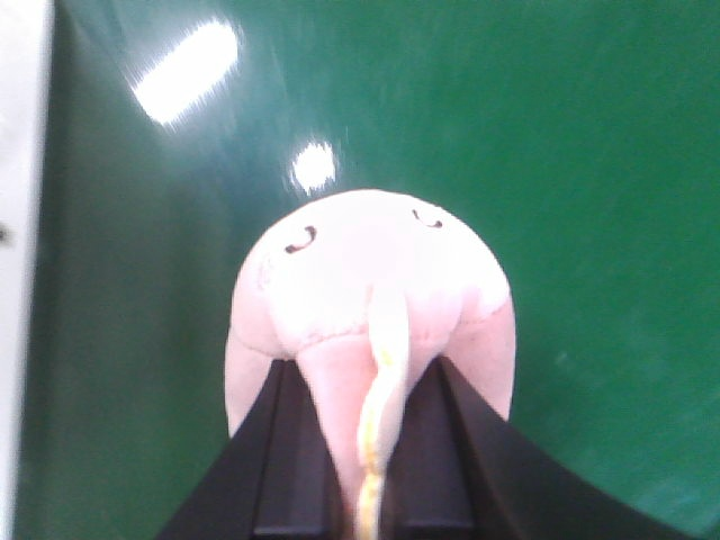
| the spot at pixel (471, 251) camera range | 11.5 cm |
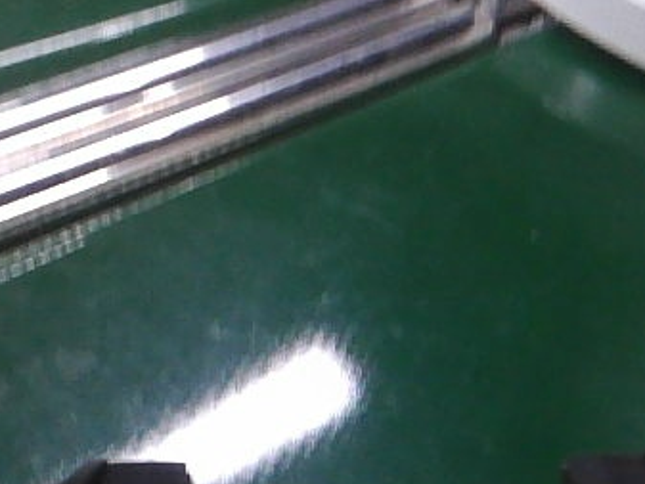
| the spot at pixel (556, 257) camera range | 39.1 cm |
